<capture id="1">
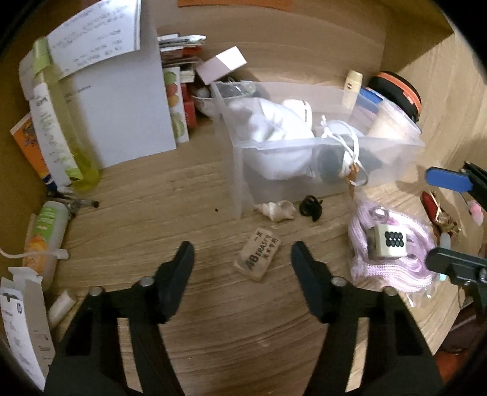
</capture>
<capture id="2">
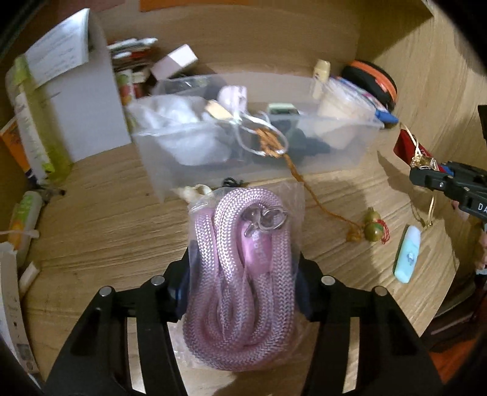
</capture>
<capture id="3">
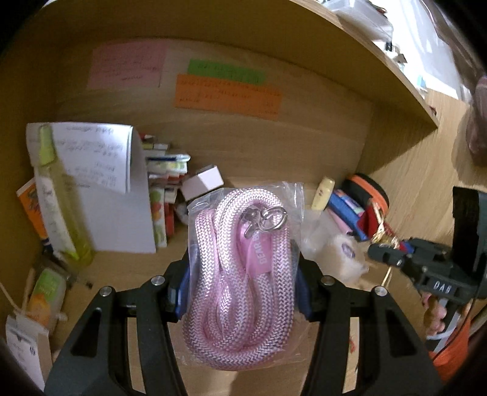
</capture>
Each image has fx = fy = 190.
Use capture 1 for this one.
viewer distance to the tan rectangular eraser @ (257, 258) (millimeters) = 133
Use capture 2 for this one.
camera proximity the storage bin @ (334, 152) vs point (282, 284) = point (282, 284)
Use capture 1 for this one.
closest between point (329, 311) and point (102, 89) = point (329, 311)
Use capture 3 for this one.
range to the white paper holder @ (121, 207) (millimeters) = 221
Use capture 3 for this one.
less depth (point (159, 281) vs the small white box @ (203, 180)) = point (159, 281)
